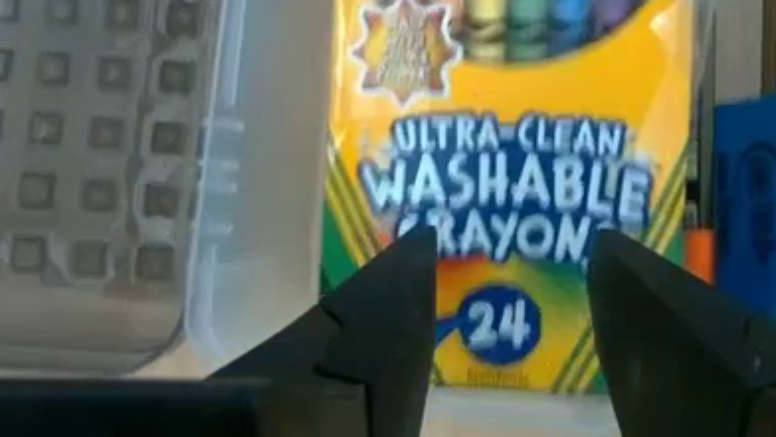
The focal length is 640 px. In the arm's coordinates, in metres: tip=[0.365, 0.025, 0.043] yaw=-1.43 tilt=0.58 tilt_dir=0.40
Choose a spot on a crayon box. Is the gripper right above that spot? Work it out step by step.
Crayon box: at (507, 135)
Where the gripper would land: (522, 264)
Error right in the picture ≈ -0.002 m
Error up in the picture ≈ 0.024 m
Picture right, in the arm's axes = (cos(yaw), sin(yaw)) = (cos(-1.43), sin(-1.43)) = (0.140, -0.990)
Picture up, in the arm's axes = (-sin(yaw), cos(yaw)) = (0.990, 0.140)
Move = error right × picture right + error up × picture up = -0.002 × (0.140, -0.990) + 0.024 × (0.990, 0.140) = (0.023, 0.005) m
Goal = tip + move = (0.365, 0.025) + (0.023, 0.005) = (0.388, 0.030) m
Distance to move = √(0.023² + 0.005²) = 0.024 m
Lined up (within 0.02 m)? 0.024 ≥ 0.02, so no
